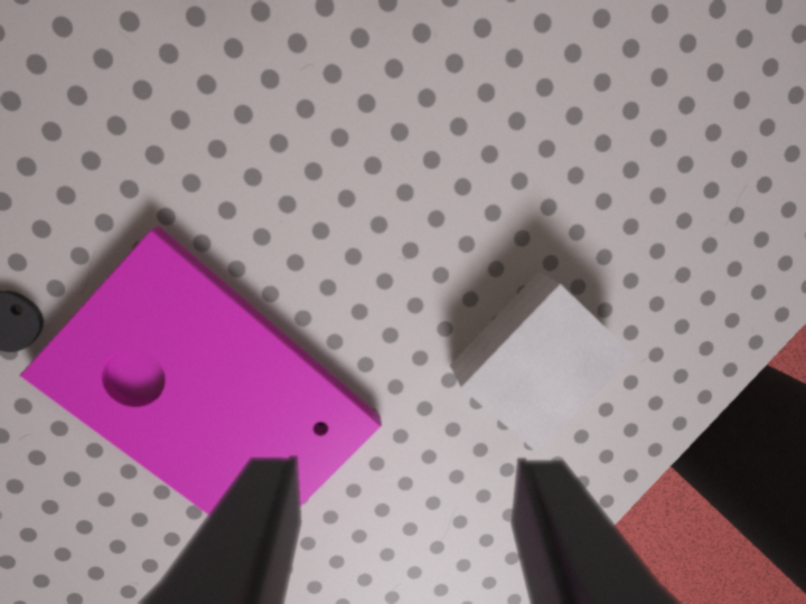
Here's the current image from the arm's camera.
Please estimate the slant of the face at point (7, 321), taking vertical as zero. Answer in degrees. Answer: about 90 deg
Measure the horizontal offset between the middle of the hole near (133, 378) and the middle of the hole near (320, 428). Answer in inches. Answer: about 3 inches
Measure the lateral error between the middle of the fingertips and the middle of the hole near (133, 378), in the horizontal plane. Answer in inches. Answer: about 3 inches
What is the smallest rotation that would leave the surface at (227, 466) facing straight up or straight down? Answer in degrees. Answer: about 0 deg
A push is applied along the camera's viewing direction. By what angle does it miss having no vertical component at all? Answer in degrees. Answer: about 75 deg
